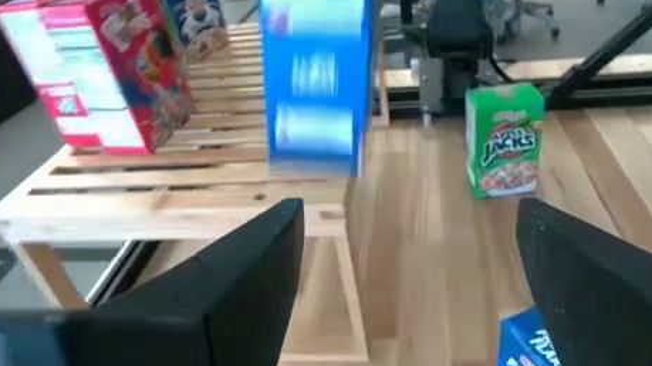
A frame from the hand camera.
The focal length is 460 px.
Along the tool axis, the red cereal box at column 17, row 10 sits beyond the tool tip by 23.1 cm.
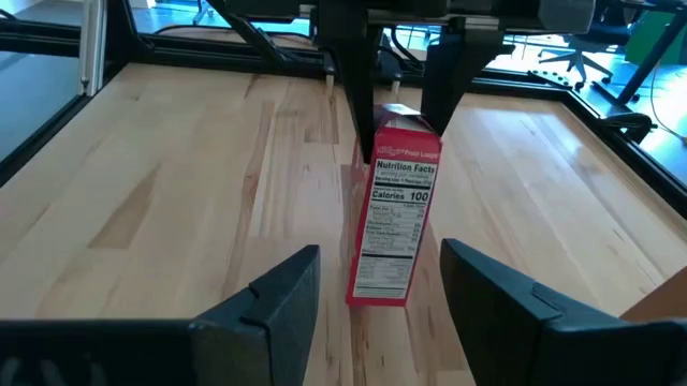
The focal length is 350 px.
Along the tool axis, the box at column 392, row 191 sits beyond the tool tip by 9.5 cm.
